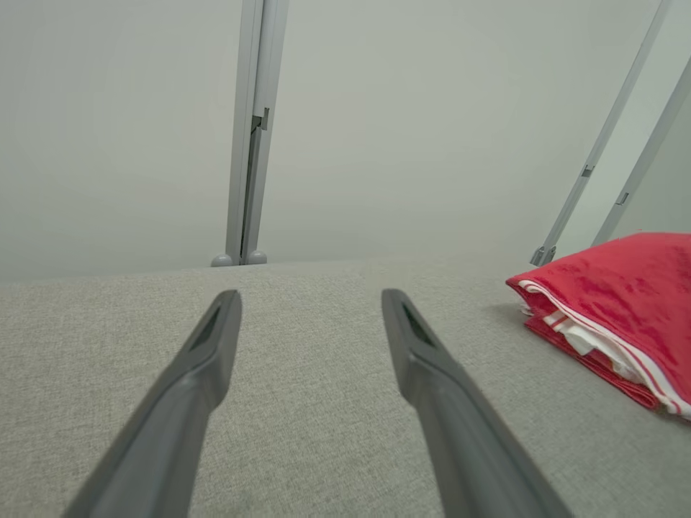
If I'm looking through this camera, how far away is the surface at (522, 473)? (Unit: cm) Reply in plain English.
The surface at (522, 473) sits 5.7 cm from the camera.
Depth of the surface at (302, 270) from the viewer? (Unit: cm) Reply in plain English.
The depth of the surface at (302, 270) is 38.2 cm.
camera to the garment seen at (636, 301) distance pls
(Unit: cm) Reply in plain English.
The distance from the camera to the garment seen at (636, 301) is 33.3 cm.
